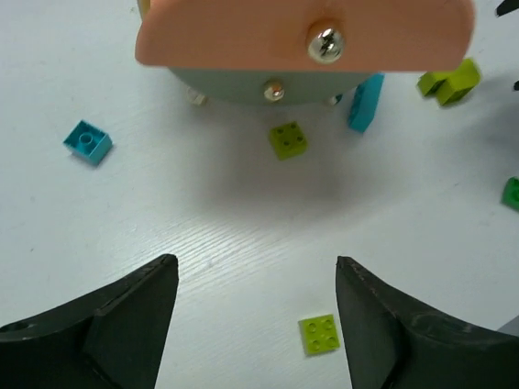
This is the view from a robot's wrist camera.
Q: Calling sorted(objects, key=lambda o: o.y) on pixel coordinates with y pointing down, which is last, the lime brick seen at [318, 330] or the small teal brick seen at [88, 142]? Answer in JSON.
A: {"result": "the lime brick"}
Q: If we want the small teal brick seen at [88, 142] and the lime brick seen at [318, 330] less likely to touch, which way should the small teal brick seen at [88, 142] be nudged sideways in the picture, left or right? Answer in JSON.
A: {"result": "left"}
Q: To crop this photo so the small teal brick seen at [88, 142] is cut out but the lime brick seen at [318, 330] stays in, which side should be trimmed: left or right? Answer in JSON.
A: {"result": "left"}
